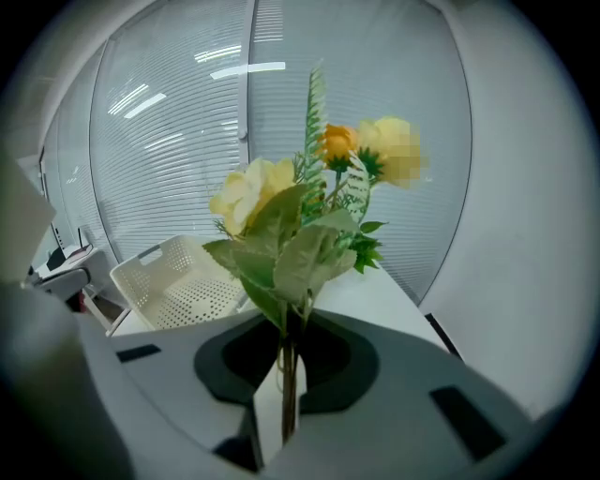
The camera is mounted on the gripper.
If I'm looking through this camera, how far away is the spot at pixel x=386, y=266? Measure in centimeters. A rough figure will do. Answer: Roughly 62 centimeters
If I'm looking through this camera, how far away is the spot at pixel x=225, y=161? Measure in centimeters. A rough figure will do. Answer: Roughly 42 centimeters
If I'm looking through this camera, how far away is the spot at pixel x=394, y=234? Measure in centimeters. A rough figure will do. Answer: Roughly 55 centimeters
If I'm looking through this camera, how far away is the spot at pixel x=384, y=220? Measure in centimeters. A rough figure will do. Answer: Roughly 52 centimeters
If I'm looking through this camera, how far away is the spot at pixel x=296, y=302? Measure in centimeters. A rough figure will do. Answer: Roughly 8 centimeters
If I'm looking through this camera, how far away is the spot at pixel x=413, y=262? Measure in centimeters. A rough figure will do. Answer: Roughly 61 centimeters
